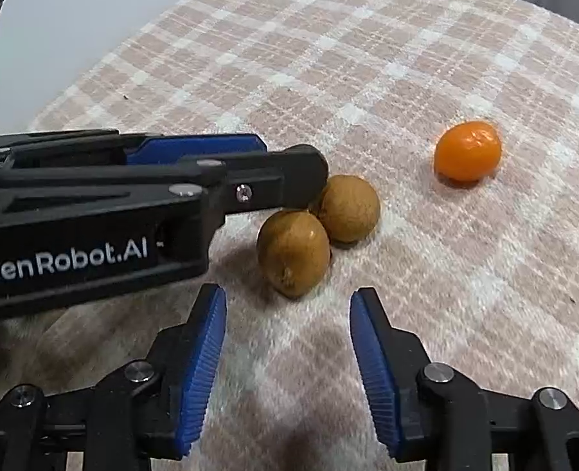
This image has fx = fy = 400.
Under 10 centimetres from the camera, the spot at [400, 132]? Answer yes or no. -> no
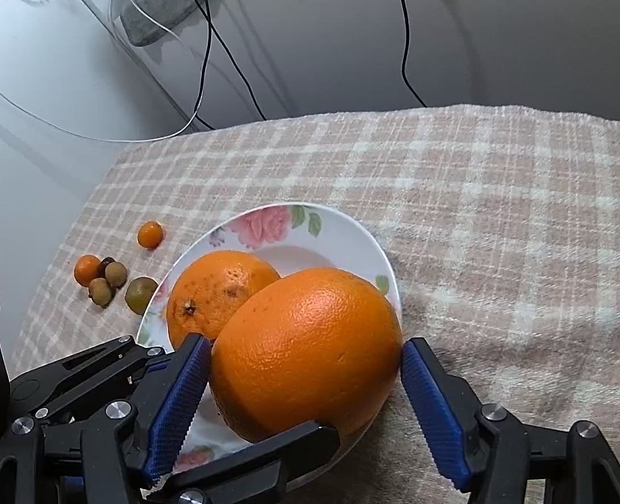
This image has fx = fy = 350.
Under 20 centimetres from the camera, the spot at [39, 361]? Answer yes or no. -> no
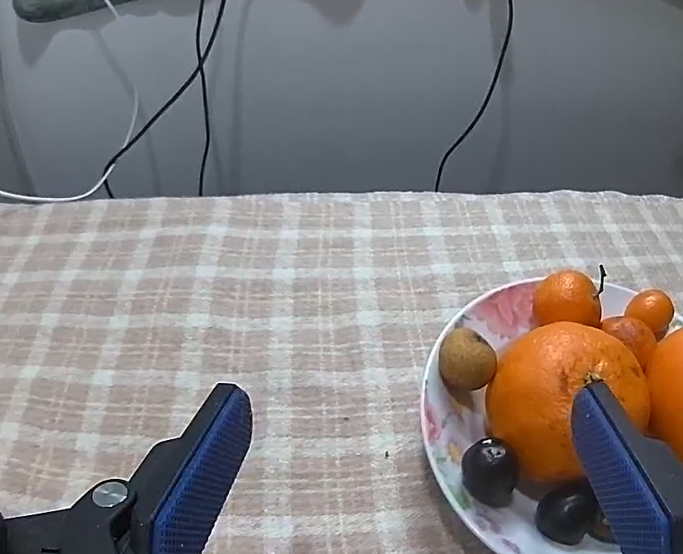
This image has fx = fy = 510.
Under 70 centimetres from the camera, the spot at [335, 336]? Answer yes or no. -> yes
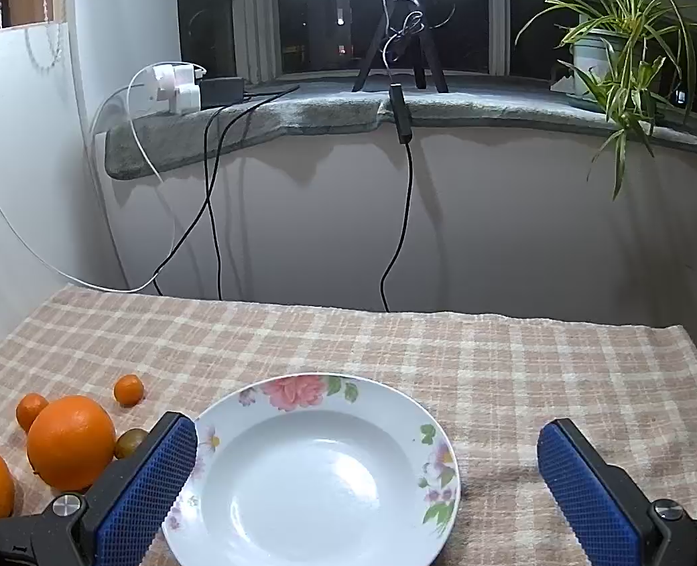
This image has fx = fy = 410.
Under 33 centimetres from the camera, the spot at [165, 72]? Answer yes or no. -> no
